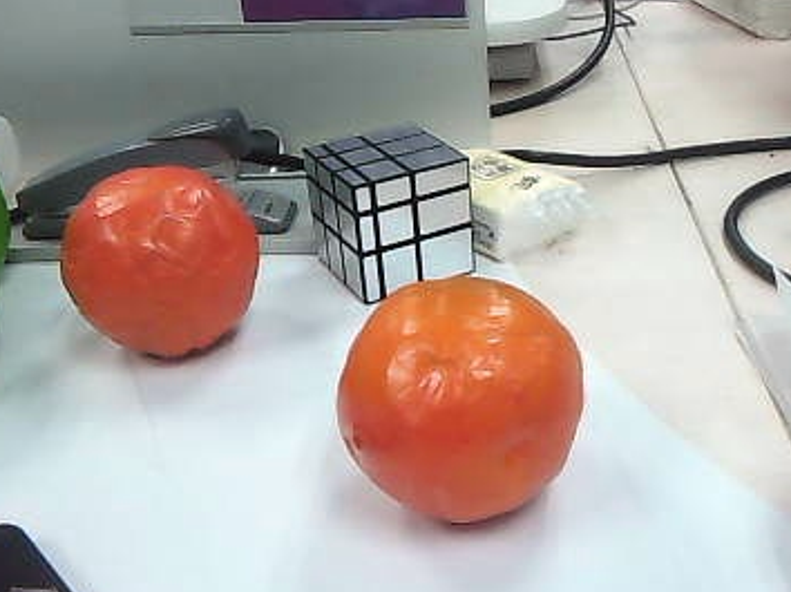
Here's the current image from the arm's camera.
With only the camera's flash as light, would the power strip receive more flash light than the orange-red round fruit located at [461, 378]?
Answer:
no
Was the camera aimed too far left to have the power strip centred?
Answer:
yes
If a waterline drawn on the image rose steadily from its bottom edge, which of the power strip or the orange-red round fruit located at [461, 378] would it reach last?
Answer:
the power strip
Which side of the image, left or right, is nearer to the power strip?
Answer:
right
